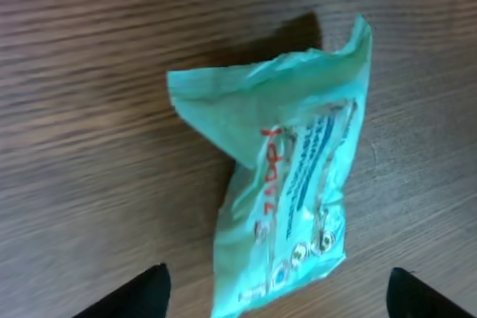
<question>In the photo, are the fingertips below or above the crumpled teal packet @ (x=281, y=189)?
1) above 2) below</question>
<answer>2) below</answer>
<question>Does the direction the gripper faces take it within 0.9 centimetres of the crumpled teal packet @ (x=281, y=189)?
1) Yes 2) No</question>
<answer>2) No</answer>
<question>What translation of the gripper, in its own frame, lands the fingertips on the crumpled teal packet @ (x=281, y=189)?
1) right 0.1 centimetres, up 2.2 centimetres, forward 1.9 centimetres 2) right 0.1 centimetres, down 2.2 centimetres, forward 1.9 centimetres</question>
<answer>1) right 0.1 centimetres, up 2.2 centimetres, forward 1.9 centimetres</answer>
